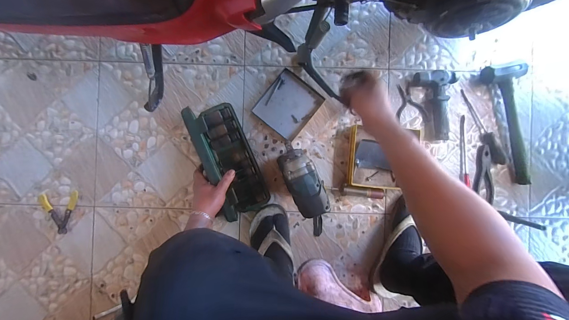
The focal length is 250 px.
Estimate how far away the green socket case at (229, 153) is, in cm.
61.7
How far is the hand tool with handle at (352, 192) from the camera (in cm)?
67.3
